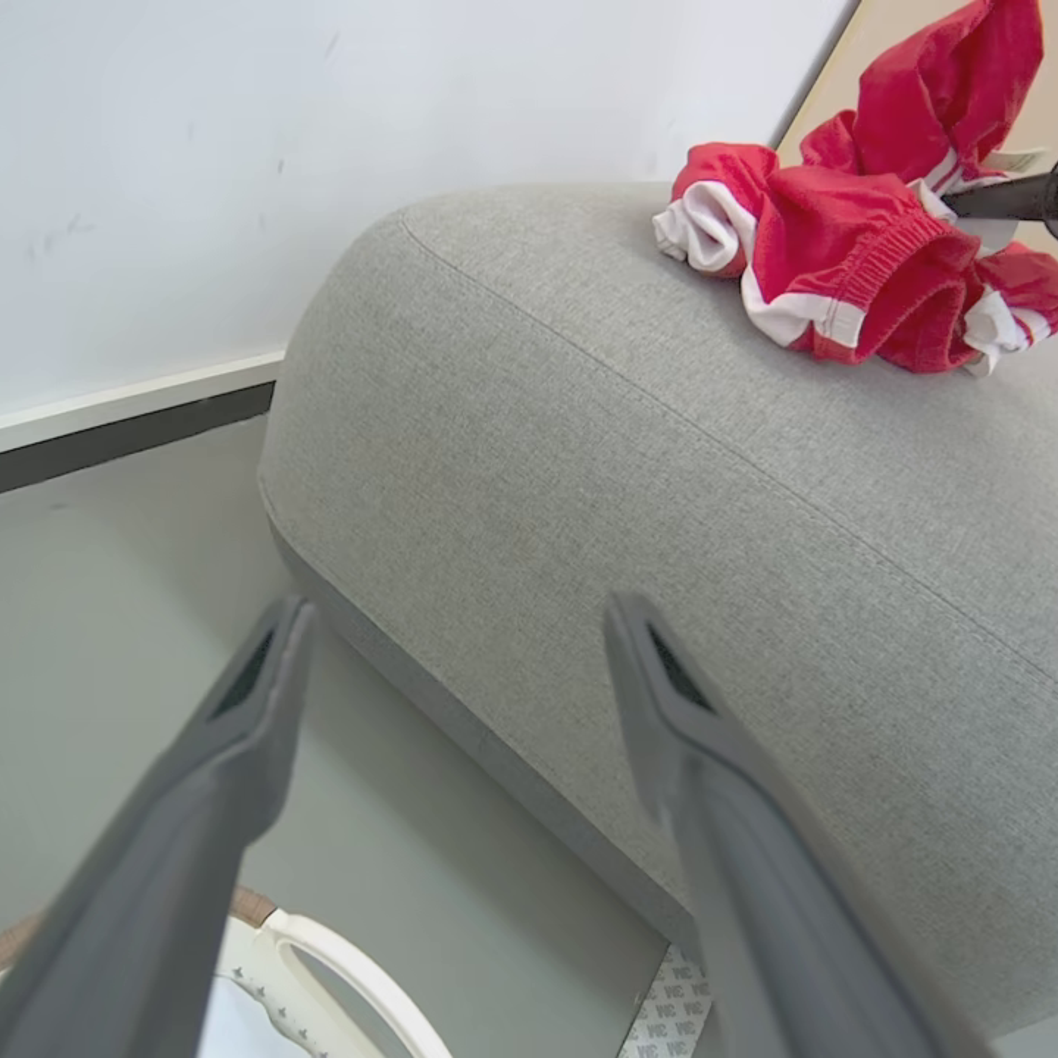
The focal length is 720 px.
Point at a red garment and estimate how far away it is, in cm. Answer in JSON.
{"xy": [870, 281], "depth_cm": 32.0}
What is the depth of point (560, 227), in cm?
40.8
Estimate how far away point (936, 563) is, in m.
0.307
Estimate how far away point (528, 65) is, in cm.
73.2
